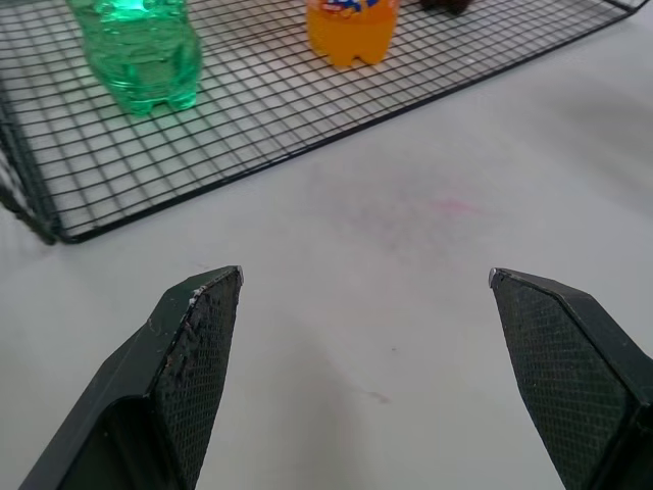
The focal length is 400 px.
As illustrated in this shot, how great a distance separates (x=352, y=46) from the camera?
10.74 inches

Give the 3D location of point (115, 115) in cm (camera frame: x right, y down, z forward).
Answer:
(-12.5, -7.8, 23.6)

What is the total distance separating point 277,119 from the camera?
0.809ft

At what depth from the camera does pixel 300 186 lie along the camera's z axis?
215 mm

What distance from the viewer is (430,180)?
22.8 centimetres

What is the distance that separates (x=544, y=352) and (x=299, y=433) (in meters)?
0.089

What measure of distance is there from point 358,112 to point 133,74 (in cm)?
13.4

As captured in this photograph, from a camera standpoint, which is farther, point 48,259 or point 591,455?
point 48,259

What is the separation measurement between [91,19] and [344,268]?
0.175 metres

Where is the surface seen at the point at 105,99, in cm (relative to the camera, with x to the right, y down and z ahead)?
(-13.6, -9.1, 24.4)

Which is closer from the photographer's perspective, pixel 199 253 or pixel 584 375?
pixel 584 375

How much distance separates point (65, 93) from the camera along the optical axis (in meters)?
0.245

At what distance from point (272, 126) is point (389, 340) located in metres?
0.149

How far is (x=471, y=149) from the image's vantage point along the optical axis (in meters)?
0.248

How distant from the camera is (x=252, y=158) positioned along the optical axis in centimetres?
22.4

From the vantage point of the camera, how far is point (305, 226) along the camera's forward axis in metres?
0.199

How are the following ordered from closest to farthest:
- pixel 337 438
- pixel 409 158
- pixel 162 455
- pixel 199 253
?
pixel 162 455 → pixel 337 438 → pixel 199 253 → pixel 409 158

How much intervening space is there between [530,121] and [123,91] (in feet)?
0.840

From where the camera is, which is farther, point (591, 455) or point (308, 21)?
point (308, 21)

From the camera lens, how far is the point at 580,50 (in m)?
0.337

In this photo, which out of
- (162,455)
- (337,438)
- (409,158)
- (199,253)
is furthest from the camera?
(409,158)

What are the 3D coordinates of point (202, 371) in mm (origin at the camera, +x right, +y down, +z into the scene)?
(-23, 23, 73)

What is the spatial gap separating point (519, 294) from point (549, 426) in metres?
0.027
